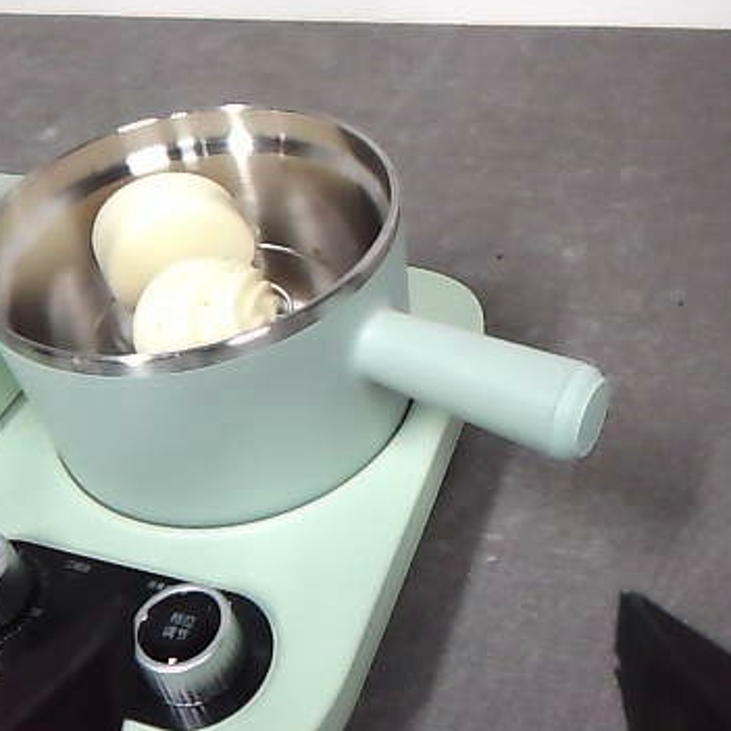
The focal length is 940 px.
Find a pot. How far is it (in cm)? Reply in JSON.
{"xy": [225, 432], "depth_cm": 31.3}
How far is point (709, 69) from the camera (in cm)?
65.0
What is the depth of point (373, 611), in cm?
31.7
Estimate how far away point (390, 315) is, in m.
0.321
